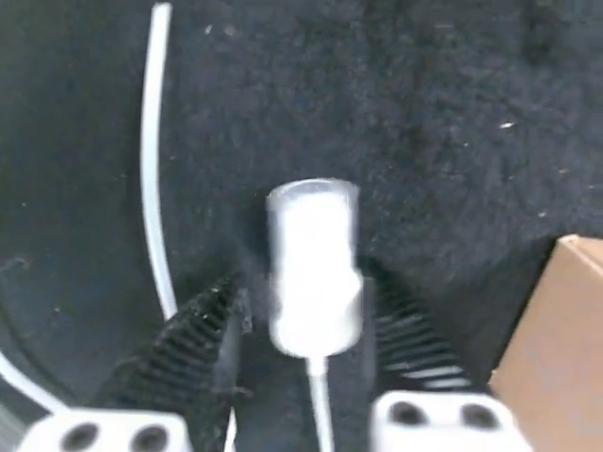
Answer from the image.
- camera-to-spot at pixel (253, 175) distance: 113 millimeters.
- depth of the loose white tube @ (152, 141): 109 millimeters.
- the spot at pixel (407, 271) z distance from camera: 126 millimeters.
